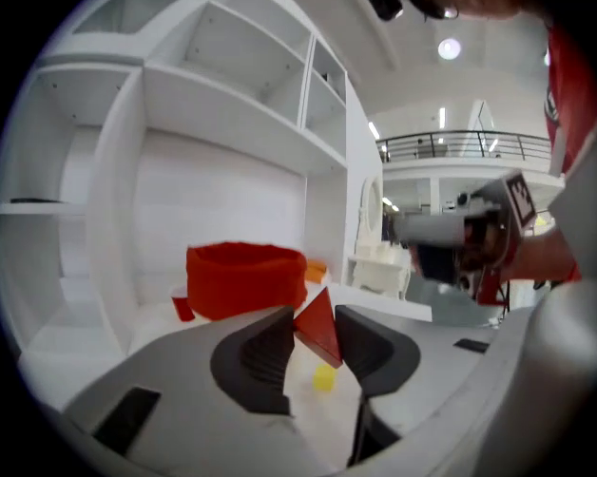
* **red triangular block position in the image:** x=319, y=325
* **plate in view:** No
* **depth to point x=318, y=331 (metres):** 0.09
